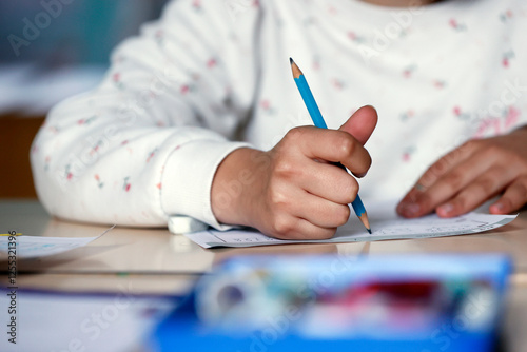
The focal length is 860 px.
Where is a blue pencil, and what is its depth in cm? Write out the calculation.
Pixel: (323, 125)
Edge pixels: (289, 58), (369, 231)
Apparent span = √((369 − 289)² + (231 − 58)²) = 191 px
Physical span ≈ 14.3 cm
Depth = focal length × physical span / apparent span = 860 × 14.3 / 191 = 64.4 cm
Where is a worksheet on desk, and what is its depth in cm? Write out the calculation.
Pixel: (356, 230)
Edge pixels: (192, 239), (514, 217)
Apparent span = √((514 − 192)² + (239 − 217)²) = 323 px
Physical span ≈ 25.4 cm
Depth = focal length × physical span / apparent span = 860 × 25.4 / 323 = 67.6 cm
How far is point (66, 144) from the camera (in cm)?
81.3
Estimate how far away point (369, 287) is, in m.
0.482
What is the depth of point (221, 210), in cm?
67.7
